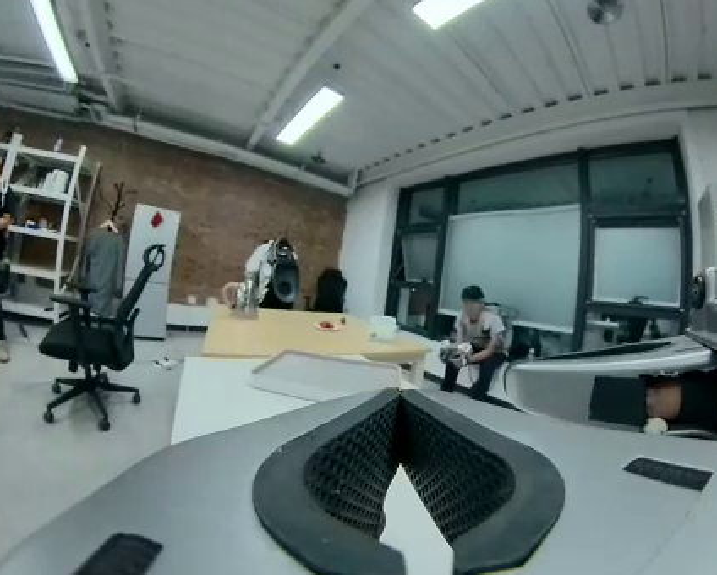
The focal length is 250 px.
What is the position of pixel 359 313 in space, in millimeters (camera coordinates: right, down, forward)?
(10, 408, 3966)

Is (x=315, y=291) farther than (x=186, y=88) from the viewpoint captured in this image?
Yes

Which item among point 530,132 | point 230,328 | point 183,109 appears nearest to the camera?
point 230,328

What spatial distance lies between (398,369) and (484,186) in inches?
113.84

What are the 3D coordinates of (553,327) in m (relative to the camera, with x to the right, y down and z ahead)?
(1.835, 0.419, 2.014)

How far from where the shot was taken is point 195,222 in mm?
3288

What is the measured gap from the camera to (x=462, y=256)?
2941 mm

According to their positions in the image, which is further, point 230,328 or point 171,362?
point 171,362

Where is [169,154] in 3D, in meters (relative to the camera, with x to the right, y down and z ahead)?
(-2.687, -1.765, 2.931)

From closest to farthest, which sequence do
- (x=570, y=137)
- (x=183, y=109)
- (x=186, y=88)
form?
(x=570, y=137), (x=186, y=88), (x=183, y=109)

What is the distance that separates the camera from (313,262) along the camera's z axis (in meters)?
4.337

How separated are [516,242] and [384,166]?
90.57 inches

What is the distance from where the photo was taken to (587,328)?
68.31 inches

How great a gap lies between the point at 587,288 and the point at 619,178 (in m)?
1.124

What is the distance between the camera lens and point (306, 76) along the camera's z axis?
200.8cm

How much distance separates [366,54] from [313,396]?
2.435m

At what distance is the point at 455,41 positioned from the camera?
51.17 inches

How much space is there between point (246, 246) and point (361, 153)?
7.268ft

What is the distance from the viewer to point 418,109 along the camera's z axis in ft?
7.444

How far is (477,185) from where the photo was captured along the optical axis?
9.450 ft

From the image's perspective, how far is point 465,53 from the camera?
4.519 ft

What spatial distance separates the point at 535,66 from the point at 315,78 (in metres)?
1.995

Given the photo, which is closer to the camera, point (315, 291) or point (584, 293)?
point (584, 293)
